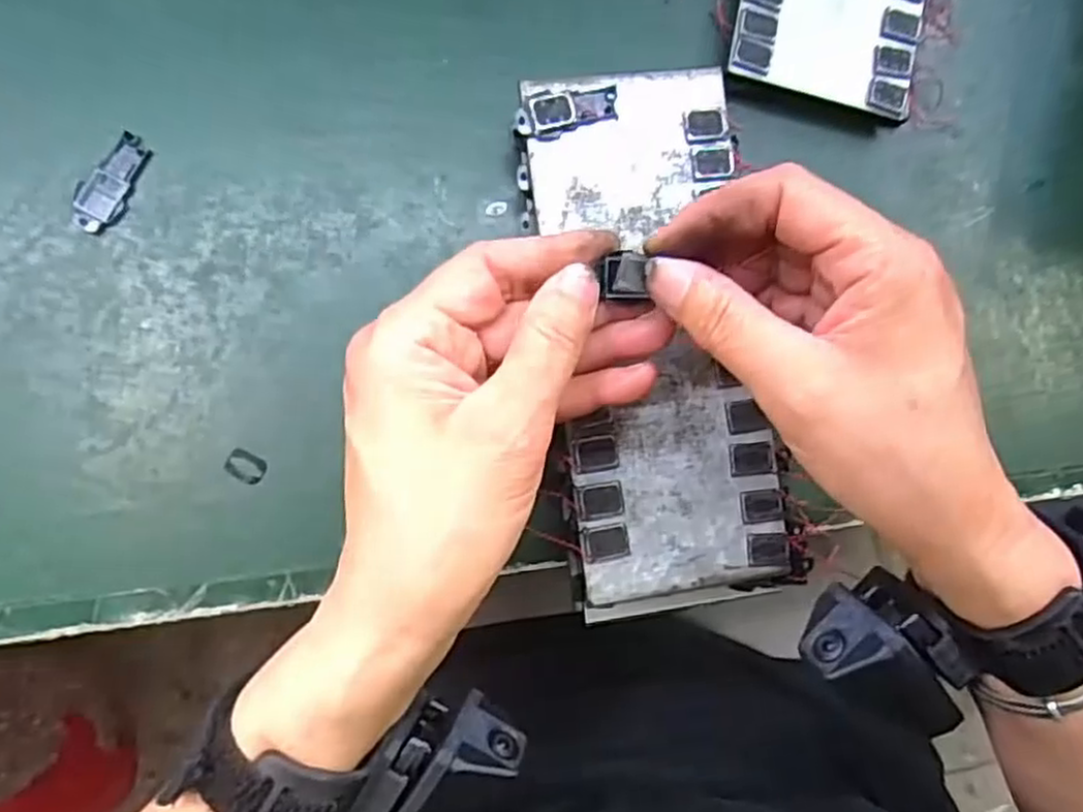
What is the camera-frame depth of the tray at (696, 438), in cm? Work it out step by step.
Edge pixels: (608, 73), (700, 604)
True size across the line of sight ≈ 21.1 cm
Size in the image = √((700 - 608)² + (604 - 73)²) = 539 px
Focal length ≈ 780 px
Depth = focal length · true size / size in the image = 780 · 21.1 / 539 = 30.5 cm
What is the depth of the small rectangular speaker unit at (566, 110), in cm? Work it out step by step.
Edge pixels: (524, 109), (616, 101)
True size across the line of sight ≈ 3.5 cm
Size in the image = √((616 - 524)² + (109 - 101)²) = 92 px
Depth = focal length · true size / size in the image = 780 · 3.5 / 92 = 29.7 cm
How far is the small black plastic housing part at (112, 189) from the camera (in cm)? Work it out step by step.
Edge pixels: (146, 146), (76, 225)
True size across the line of sight ≈ 4.0 cm
Size in the image = √((146 - 76)² + (225 - 146)²) = 106 px
Depth = focal length · true size / size in the image = 780 · 4.0 / 106 = 29.4 cm
